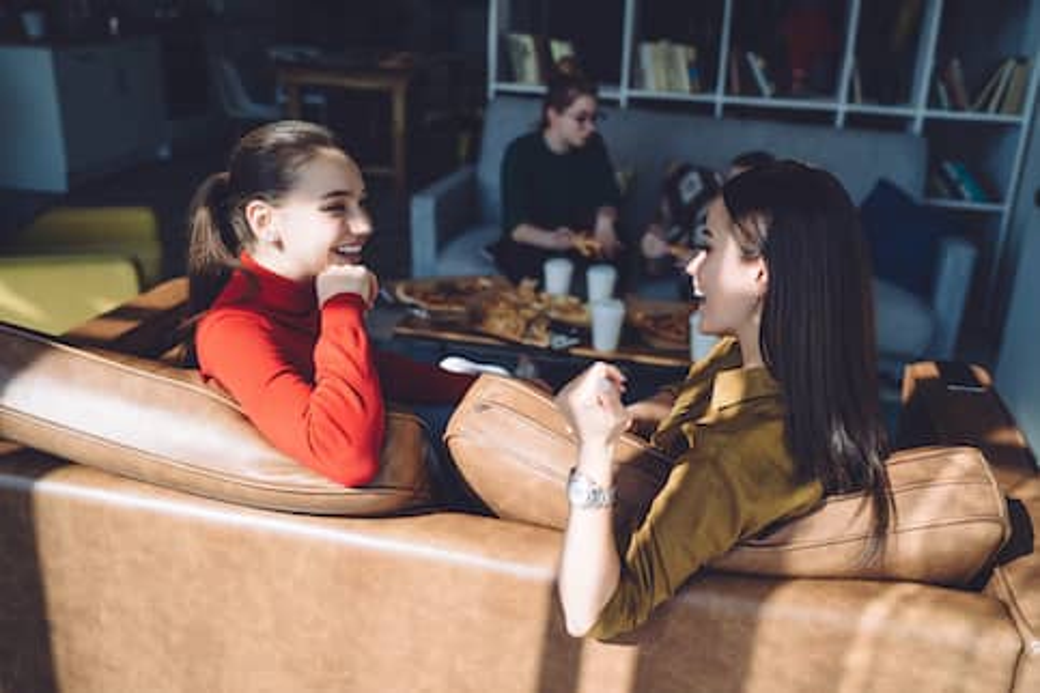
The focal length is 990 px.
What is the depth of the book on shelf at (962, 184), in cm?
403.5
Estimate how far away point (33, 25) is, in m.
5.977
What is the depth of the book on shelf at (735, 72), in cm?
425.8
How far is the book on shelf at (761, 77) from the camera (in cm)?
425.0
